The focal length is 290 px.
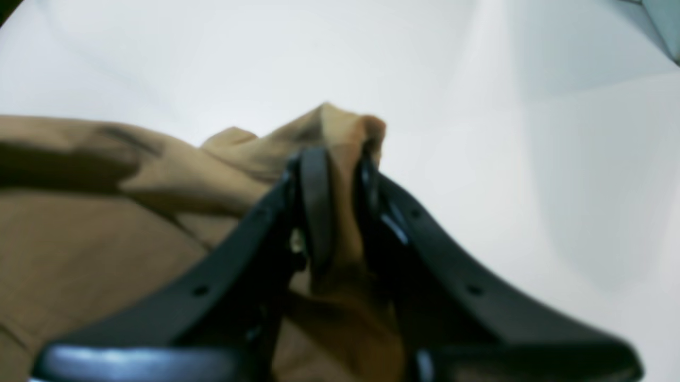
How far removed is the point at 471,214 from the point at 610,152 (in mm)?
125

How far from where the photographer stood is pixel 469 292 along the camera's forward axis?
5.8 centimetres

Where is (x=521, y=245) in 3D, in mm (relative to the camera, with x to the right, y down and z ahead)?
(121, 36, 193)

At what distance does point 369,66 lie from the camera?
29.3cm

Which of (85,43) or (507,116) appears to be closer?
(507,116)

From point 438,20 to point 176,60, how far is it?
11.59 inches

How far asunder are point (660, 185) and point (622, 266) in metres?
0.076

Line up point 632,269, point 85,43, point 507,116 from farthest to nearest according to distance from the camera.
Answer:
1. point 85,43
2. point 507,116
3. point 632,269

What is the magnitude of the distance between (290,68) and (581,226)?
0.927ft

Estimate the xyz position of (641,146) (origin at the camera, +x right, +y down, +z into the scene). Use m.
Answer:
(0.233, -0.035, 0.222)

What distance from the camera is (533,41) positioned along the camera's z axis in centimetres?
29.2

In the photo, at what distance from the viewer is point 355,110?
0.265 meters

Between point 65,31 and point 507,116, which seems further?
point 65,31

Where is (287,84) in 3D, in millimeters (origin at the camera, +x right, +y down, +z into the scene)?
(-53, -106, 289)

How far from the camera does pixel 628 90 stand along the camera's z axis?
25.0cm

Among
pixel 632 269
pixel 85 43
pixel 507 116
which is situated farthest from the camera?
pixel 85 43

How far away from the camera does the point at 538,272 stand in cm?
18.4

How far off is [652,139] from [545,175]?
9.6cm

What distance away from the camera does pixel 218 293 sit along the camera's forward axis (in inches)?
2.26

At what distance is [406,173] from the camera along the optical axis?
0.747 feet

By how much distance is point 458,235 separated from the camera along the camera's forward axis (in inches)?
7.88

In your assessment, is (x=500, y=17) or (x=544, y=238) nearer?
(x=544, y=238)

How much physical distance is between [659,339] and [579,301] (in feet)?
0.140
